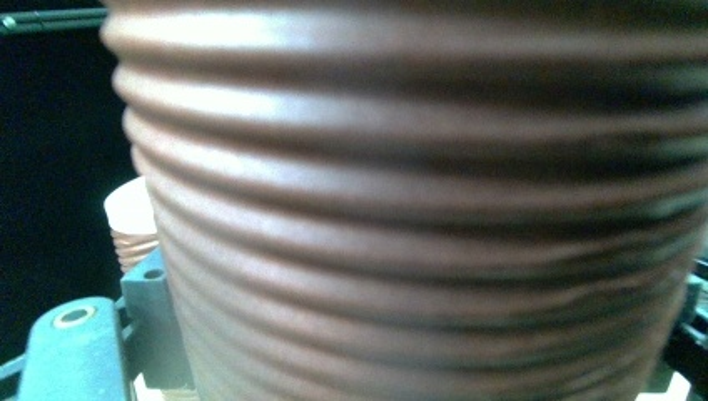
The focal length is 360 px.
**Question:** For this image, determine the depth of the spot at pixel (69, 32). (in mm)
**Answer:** around 889 millimetres

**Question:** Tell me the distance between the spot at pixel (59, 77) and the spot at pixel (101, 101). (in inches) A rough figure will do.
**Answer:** around 4 inches

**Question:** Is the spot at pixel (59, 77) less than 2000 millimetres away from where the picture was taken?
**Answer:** yep

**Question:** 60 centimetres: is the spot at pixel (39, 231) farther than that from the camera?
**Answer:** yep

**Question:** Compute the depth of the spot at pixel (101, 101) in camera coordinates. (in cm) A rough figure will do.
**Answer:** around 96 centimetres

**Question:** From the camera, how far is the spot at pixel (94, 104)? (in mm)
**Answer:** around 949 millimetres

